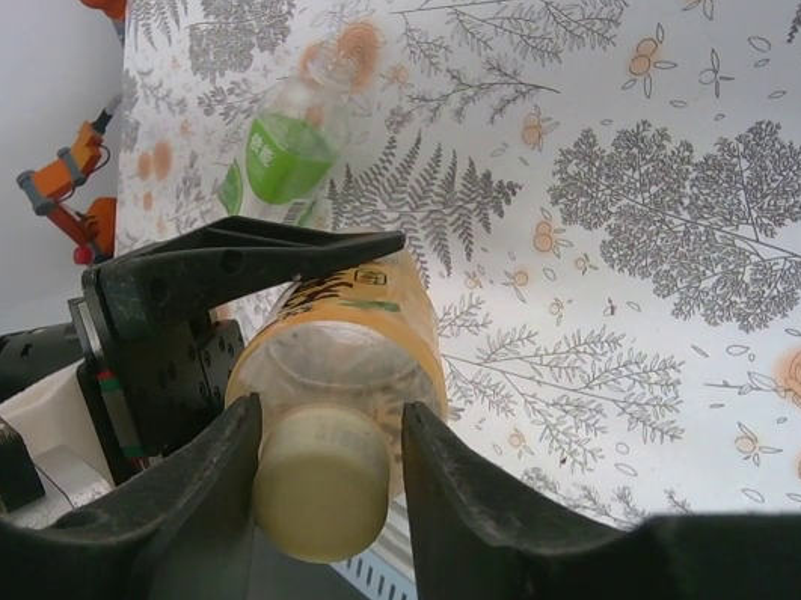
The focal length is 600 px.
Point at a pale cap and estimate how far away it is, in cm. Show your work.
Location: (322, 495)
Endpoints: (319, 563), (325, 405)
Size in the image = sqrt((325 - 319)**2 + (563 - 405)**2) = 158 px
Physical size ~ 3.4 cm
Depth = focal length * physical size / size in the image = 600 * 3.4 / 158 = 12.9 cm
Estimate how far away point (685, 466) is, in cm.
28.8
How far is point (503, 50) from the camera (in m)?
0.334
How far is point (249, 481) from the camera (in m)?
0.119
